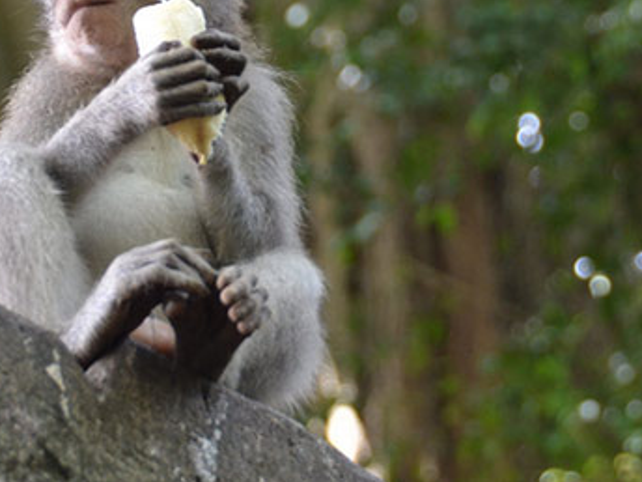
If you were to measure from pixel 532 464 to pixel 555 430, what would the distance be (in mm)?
479

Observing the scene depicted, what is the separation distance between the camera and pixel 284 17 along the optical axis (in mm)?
10001

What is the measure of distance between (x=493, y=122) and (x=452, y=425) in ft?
5.72

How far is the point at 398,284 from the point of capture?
10149 mm

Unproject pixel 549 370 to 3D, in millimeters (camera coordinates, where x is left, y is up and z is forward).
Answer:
(-991, -561, 9223)

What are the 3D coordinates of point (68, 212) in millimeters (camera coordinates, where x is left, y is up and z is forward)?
(482, 56, 4067)

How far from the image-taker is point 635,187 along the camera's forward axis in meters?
10.1

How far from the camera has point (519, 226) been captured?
10.6 meters

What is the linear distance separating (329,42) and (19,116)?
5165 mm

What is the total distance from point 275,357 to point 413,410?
19.6 ft

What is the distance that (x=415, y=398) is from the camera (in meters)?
10.1

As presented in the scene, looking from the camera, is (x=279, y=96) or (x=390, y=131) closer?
(x=279, y=96)

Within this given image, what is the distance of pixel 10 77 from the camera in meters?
10.6

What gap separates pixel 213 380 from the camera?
3432 millimetres

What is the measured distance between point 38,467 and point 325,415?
23.0 feet

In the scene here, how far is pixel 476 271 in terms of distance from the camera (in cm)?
1029

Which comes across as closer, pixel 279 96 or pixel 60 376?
pixel 60 376

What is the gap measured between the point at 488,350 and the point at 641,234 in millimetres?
927

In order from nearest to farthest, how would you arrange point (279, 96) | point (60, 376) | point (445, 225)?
1. point (60, 376)
2. point (279, 96)
3. point (445, 225)

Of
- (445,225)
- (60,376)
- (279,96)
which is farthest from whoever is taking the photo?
(445,225)

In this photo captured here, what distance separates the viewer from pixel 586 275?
10281 millimetres

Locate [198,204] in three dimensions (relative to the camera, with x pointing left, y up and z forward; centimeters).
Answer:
(24, 7, 426)

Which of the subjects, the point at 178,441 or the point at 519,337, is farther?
the point at 519,337
